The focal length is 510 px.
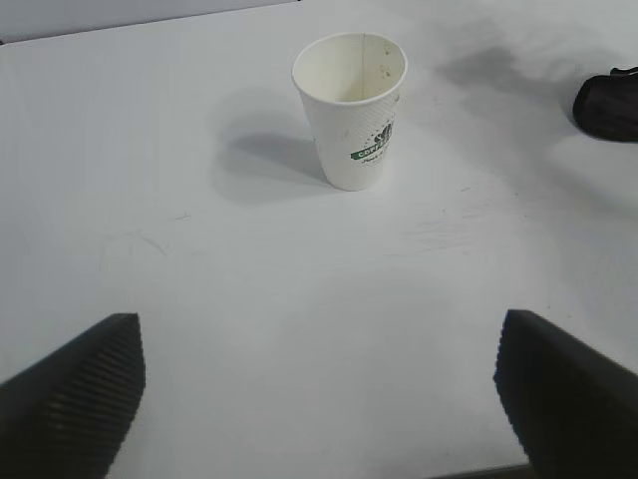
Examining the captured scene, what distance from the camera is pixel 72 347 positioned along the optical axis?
100 mm

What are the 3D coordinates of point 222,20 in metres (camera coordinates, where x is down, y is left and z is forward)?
(-0.270, 0.135, 0.681)

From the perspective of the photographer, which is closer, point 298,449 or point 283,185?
point 298,449

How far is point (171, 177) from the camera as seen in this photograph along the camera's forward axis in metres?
0.511

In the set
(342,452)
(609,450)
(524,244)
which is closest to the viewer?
(609,450)

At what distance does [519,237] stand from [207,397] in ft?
0.917

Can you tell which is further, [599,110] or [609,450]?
[599,110]

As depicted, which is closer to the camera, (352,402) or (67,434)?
(67,434)

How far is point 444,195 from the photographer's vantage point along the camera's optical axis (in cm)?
46.6

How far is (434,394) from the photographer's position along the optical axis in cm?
36.2

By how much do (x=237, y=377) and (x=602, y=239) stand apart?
1.025 ft

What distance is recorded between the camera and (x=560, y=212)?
44.0 centimetres

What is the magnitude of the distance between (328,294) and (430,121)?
0.730ft

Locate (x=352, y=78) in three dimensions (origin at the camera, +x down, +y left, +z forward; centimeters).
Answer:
(-13.5, -2.4, 47.0)

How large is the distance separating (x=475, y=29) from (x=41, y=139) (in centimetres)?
50.9

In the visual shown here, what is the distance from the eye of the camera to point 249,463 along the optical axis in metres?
0.346

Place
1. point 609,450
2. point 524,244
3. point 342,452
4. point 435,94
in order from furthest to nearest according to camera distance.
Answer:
1. point 435,94
2. point 524,244
3. point 342,452
4. point 609,450

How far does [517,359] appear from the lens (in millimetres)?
113

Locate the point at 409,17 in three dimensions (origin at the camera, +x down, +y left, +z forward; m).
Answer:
(-0.259, -0.104, 0.644)

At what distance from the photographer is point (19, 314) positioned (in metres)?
0.428

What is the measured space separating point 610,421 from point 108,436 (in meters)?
0.093

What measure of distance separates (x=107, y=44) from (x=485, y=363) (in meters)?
0.594

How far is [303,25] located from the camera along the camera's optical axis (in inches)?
25.94
